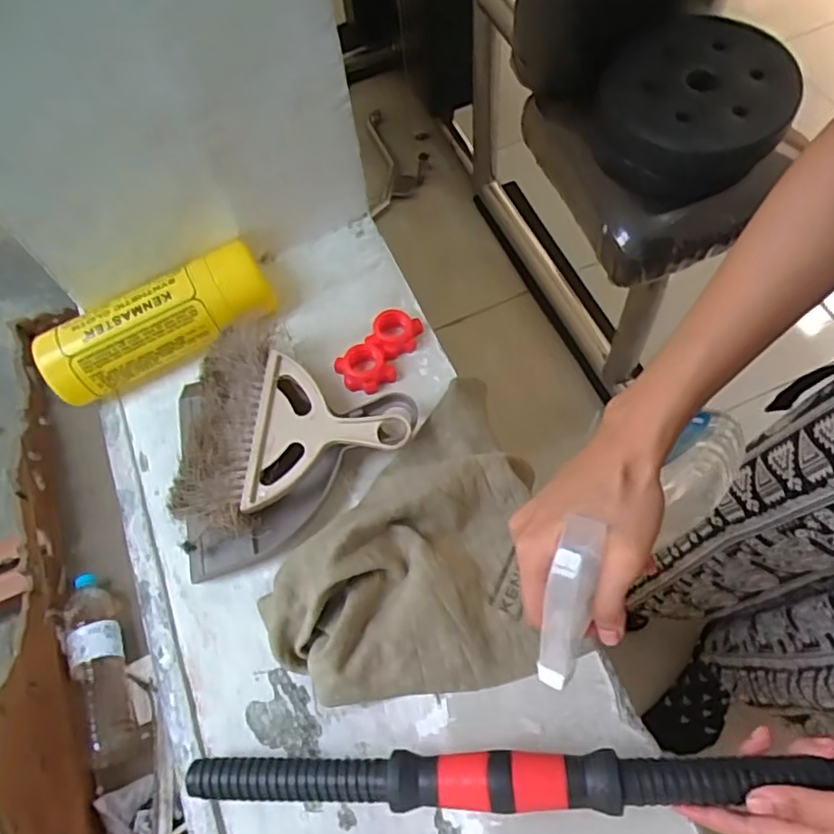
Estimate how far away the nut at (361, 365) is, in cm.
53.8
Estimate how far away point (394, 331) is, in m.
0.54
